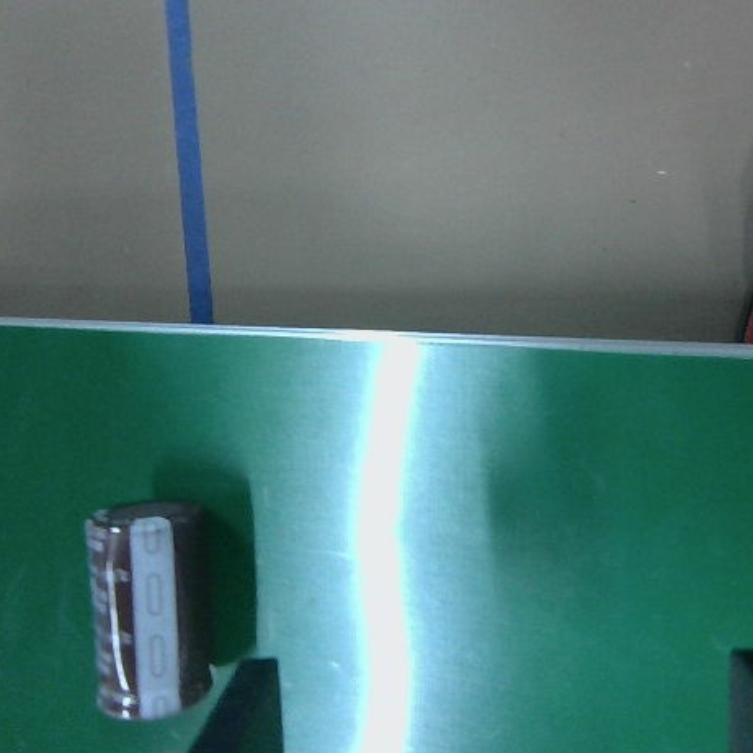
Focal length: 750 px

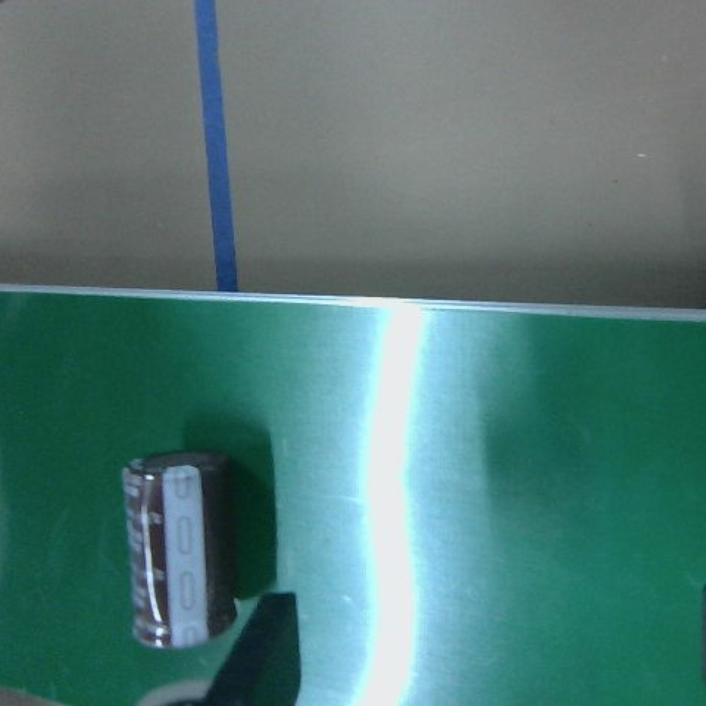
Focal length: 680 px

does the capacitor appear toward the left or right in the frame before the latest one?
left
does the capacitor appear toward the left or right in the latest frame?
left
